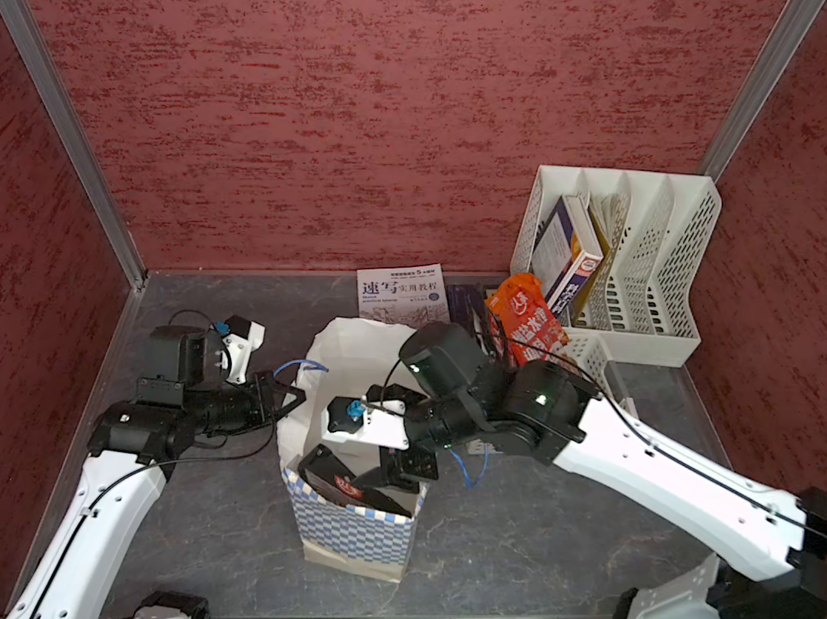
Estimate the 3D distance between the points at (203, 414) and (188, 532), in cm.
35.8
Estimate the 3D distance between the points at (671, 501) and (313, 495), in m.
0.372
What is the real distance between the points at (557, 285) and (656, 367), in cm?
28.8
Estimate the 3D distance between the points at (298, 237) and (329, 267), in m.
0.114
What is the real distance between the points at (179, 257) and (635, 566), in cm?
109.5
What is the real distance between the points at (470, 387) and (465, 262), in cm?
80.0
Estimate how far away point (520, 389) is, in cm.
47.6
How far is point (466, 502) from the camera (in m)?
0.906
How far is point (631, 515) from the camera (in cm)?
89.1
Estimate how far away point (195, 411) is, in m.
0.605
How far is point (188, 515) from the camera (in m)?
0.881
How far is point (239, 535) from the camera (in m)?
0.863
